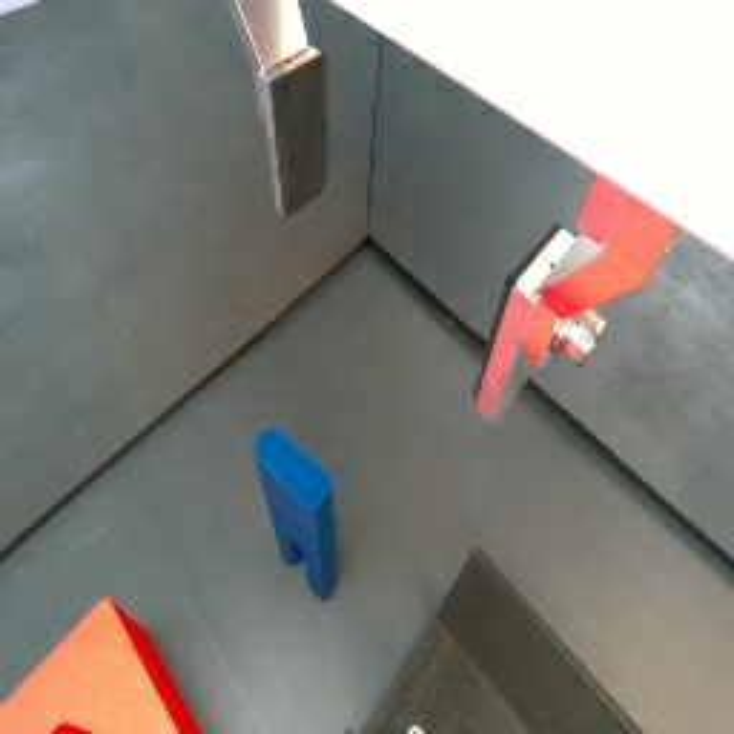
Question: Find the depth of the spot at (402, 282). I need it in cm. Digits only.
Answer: 39.5

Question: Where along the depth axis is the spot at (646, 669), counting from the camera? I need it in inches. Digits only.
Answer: 10.0

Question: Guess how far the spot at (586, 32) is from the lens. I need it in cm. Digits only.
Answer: 6.5

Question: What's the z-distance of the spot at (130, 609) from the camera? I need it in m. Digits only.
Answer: 0.269

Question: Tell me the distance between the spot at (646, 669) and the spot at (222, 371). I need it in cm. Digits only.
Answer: 31.5

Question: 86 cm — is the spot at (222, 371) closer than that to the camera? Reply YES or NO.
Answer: YES.

